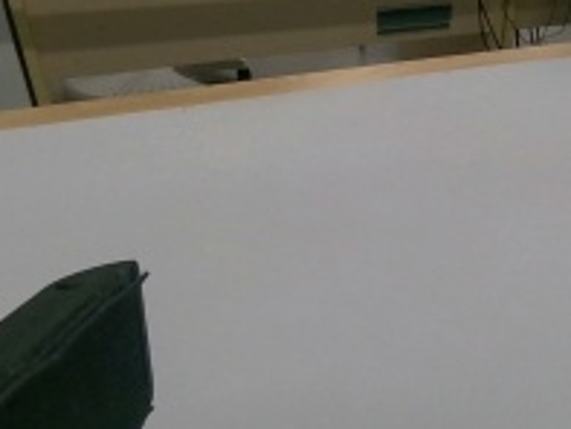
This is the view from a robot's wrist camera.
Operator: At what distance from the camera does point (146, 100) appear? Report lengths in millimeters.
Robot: 519
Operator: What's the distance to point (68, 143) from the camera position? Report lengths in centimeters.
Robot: 39.9
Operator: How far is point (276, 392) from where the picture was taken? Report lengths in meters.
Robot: 0.213
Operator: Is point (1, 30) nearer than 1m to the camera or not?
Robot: No.
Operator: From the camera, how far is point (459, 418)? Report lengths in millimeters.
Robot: 196
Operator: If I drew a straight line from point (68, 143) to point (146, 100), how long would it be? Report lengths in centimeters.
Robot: 13.1
